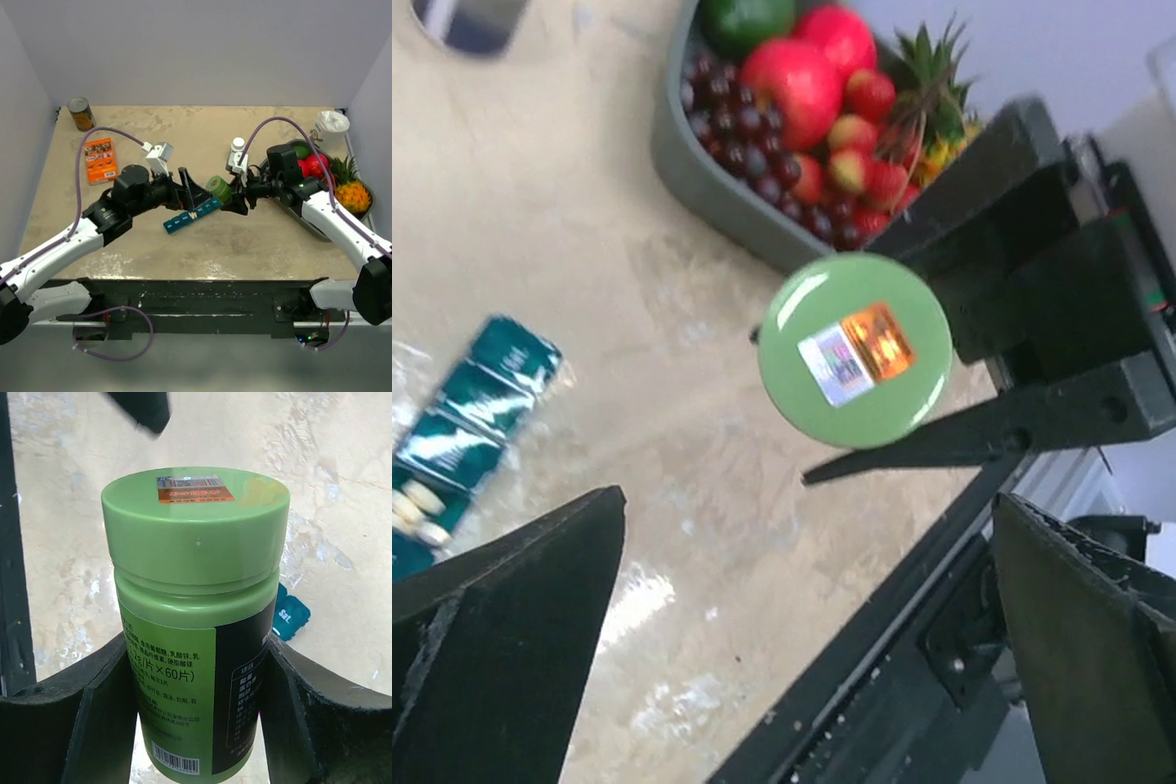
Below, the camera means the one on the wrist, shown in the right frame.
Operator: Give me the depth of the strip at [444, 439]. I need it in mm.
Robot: Roughly 303 mm
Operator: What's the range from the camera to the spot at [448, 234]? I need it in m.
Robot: Roughly 0.353 m
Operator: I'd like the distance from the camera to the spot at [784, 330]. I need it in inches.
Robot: Roughly 6.4 in
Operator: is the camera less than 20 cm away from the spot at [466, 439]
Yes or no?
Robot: No
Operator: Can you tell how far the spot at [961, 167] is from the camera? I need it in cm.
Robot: Roughly 18.4 cm
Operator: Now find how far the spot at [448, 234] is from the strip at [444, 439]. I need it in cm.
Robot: Roughly 11.9 cm
